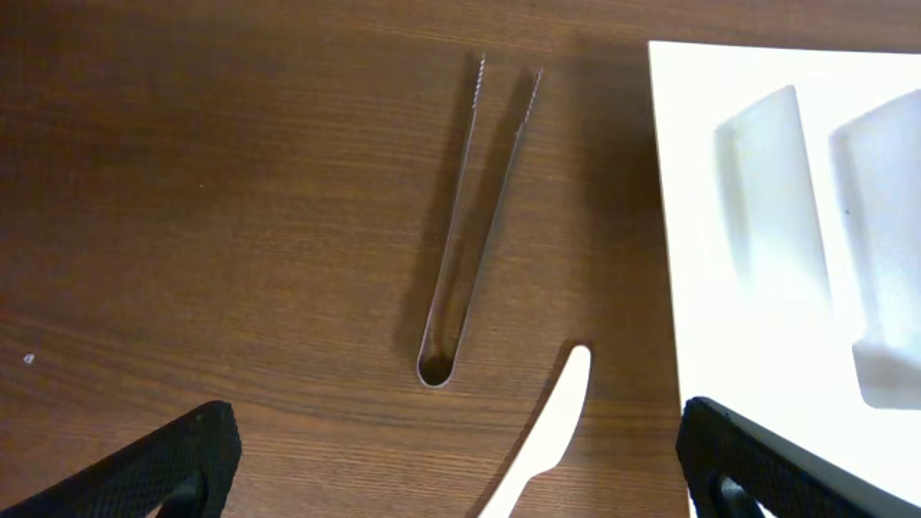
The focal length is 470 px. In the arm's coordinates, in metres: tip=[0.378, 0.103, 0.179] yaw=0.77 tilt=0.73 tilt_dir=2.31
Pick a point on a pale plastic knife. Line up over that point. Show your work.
Pale plastic knife: pixel (538, 458)
Spot straight below the gripper: (451, 402)
Offset right in the picture ≈ 0.051 m
Offset up in the picture ≈ -0.030 m
Picture right, in the arm's axes = (cos(yaw), sin(yaw)) = (cos(0.77), sin(0.77)) = (0.718, 0.696)
Picture up, in the arm's axes = (-sin(yaw), cos(yaw)) = (-0.696, 0.718)
Move = offset right * picture right + offset up * picture up = 0.051 * (0.718, 0.696) + (-0.030) * (-0.696, 0.718) = (0.057, 0.014) m
Goal = tip + move = (0.378, 0.103) + (0.057, 0.014) = (0.435, 0.117) m
Length of the move = sqrt(0.057^2 + 0.014^2) = 0.059 m
Lined up already (within 0.02 m)? 0.059 >= 0.02, so no
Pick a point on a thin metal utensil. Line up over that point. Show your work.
Thin metal utensil: pixel (436, 351)
Spot straight below the gripper: (451, 402)
Offset right in the picture ≈ -0.010 m
Offset up in the picture ≈ 0.030 m
Picture right, in the arm's axes = (cos(yaw), sin(yaw)) = (cos(0.77), sin(0.77)) = (0.718, 0.696)
Picture up, in the arm's axes = (-sin(yaw), cos(yaw)) = (-0.696, 0.718)
Move = offset right * picture right + offset up * picture up = -0.010 * (0.718, 0.696) + 0.030 * (-0.696, 0.718) = (-0.028, 0.015) m
Goal = tip + move = (0.378, 0.103) + (-0.028, 0.015) = (0.350, 0.118) m
Length of the move = sqrt((-0.028)^2 + 0.015^2) = 0.032 m
Lined up already (within 0.02 m)? 0.032 >= 0.02, so no
